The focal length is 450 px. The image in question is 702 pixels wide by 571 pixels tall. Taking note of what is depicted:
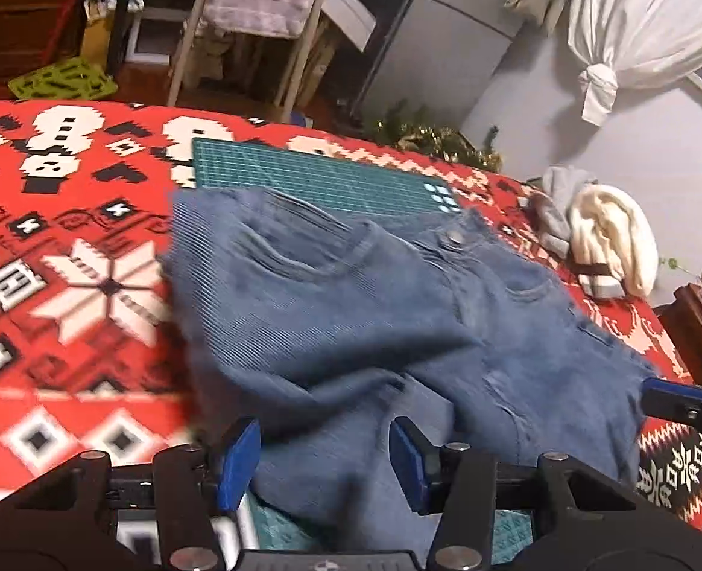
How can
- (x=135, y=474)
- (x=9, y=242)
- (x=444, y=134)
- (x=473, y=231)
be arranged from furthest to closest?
(x=444, y=134) → (x=473, y=231) → (x=9, y=242) → (x=135, y=474)

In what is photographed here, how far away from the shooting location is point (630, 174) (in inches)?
51.32

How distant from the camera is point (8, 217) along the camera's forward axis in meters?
0.250

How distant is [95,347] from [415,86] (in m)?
1.734

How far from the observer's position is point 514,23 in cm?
153.3

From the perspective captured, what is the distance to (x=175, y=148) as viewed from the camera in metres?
0.378

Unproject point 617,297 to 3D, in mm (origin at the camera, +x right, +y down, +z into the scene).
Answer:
(341, 8, 505)

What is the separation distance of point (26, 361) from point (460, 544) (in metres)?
0.235

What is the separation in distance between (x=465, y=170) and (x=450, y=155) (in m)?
1.209

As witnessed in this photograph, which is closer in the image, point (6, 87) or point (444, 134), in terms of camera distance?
point (6, 87)

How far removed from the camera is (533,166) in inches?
66.46

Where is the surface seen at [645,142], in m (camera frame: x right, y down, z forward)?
(0.998, -0.507, 1.242)

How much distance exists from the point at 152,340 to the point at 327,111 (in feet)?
5.457

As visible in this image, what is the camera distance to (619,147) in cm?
133.0

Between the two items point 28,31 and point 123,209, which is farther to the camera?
point 28,31

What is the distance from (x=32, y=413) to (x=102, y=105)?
0.335 metres

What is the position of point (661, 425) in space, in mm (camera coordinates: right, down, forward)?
(355, 148, 404)

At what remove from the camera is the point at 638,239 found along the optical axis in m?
0.490

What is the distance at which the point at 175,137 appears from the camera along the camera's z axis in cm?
38.9

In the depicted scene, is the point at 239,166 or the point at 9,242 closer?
the point at 9,242

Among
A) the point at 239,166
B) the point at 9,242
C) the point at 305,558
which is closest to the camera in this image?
the point at 305,558

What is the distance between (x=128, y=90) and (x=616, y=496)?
1707 mm

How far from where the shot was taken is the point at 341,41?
1.555 m
